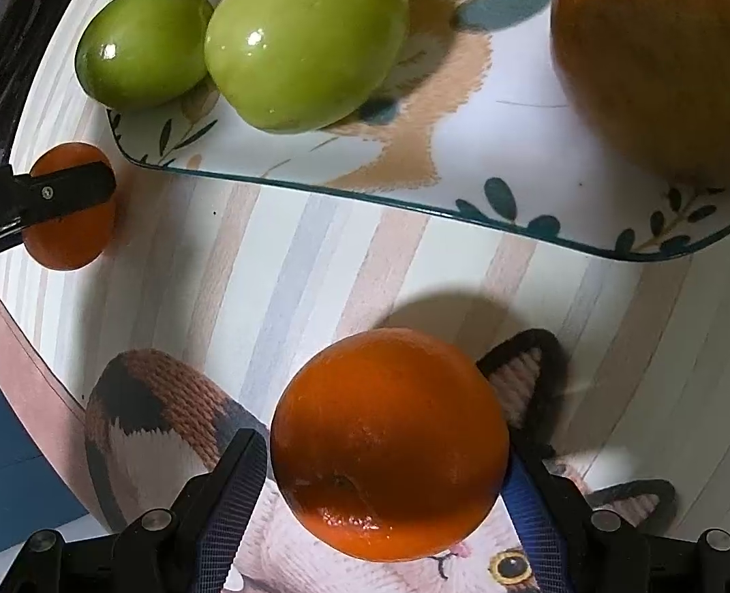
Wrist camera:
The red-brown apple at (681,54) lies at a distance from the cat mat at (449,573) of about 0.17m.
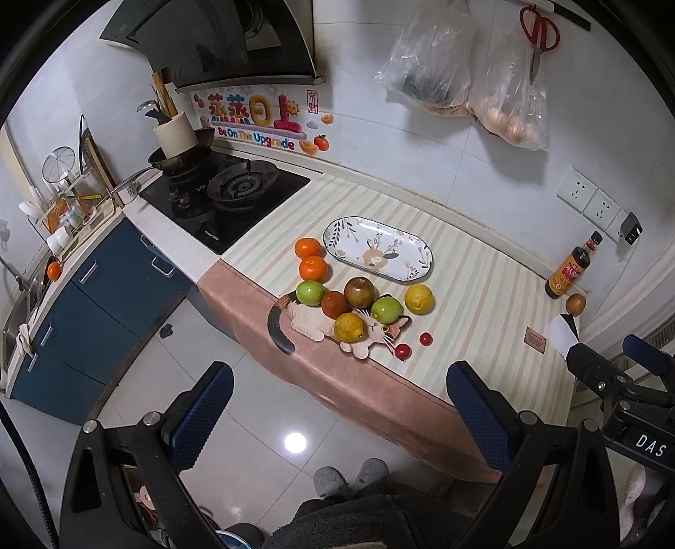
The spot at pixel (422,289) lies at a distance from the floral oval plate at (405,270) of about 0.10m.
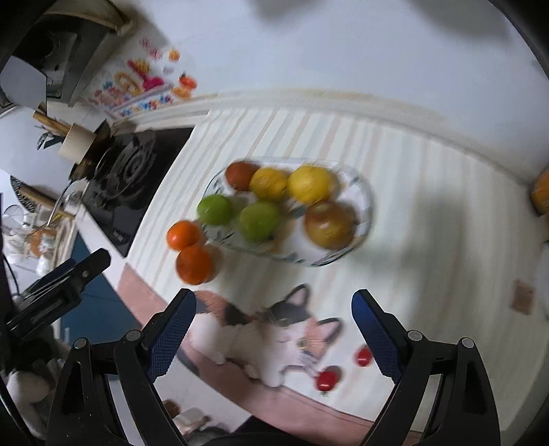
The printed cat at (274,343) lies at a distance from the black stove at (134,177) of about 0.50m.
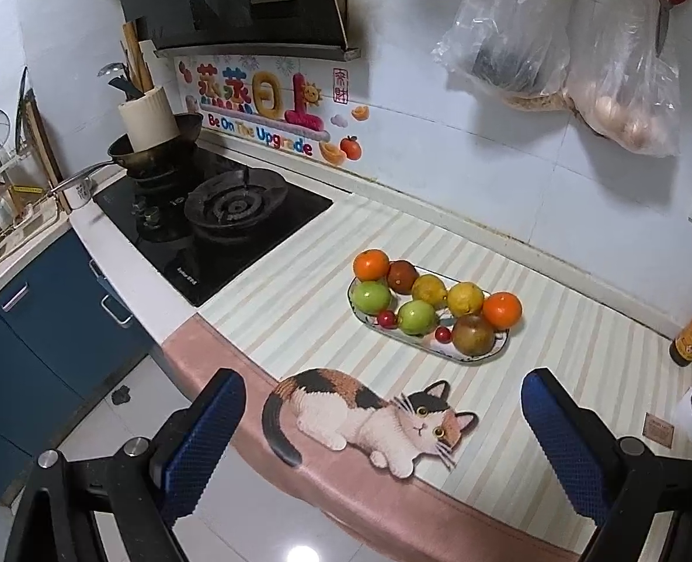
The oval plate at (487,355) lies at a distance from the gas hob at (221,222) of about 0.60m.
